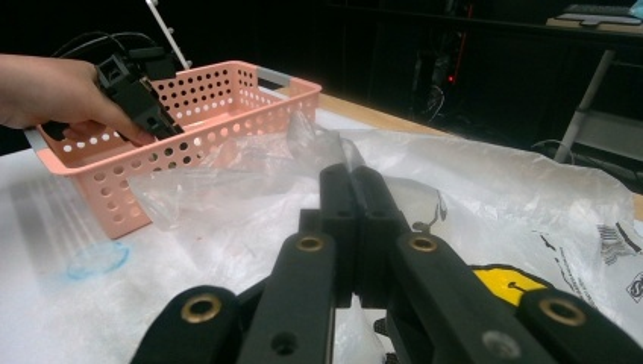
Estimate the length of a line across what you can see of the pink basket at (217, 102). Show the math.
True size ~ 27.6 cm
Edge pixels: (75, 184), (317, 86)
Size in pixels = sqrt((317 - 75)**2 + (184 - 86)**2) = 261 px
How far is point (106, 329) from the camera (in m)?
0.232
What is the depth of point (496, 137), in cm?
172.8
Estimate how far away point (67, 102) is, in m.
0.308
